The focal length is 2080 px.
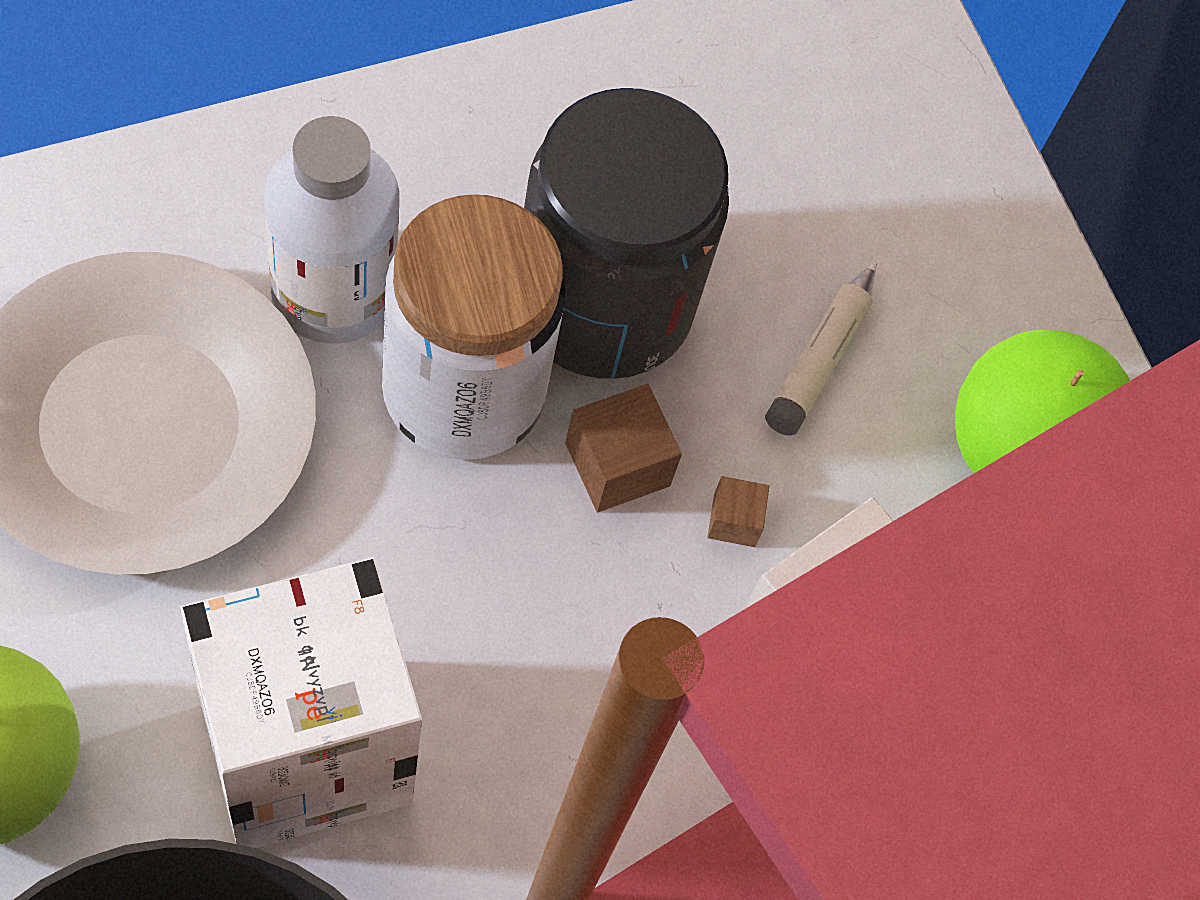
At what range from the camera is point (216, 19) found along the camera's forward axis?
1.711 m

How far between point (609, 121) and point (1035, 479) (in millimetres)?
334

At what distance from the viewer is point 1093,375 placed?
2.791ft

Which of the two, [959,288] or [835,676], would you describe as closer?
[835,676]

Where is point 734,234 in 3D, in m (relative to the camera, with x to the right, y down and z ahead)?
(0.061, -0.097, 0.940)

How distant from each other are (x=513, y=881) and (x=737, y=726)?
331 mm

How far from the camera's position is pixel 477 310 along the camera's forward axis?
78.5 cm

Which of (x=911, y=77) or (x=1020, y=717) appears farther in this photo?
(x=911, y=77)

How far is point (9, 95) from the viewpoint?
166.1 cm

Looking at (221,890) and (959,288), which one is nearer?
(221,890)

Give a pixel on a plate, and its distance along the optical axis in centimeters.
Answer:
(147,412), 86.9 centimeters

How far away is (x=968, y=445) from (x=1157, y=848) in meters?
0.381

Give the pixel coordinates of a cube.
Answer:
(738,511)

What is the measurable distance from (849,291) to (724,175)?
12.3cm

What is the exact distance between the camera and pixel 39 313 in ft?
2.854

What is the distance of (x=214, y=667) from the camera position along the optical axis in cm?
71.1

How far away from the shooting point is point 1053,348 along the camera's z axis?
85.7cm

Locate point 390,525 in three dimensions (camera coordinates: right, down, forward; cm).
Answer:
(-8.7, 3.1, 86.4)

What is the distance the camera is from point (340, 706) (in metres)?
0.710
